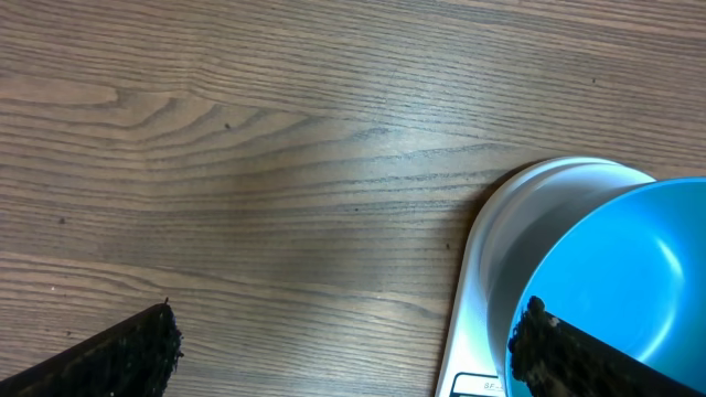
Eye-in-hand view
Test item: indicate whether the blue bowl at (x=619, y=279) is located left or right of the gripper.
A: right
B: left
A
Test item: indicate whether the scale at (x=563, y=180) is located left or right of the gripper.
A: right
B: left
A
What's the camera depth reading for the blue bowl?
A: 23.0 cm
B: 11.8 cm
A
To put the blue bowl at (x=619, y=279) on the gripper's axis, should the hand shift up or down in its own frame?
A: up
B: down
B
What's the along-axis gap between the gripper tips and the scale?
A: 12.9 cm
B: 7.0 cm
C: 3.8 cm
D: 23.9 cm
A
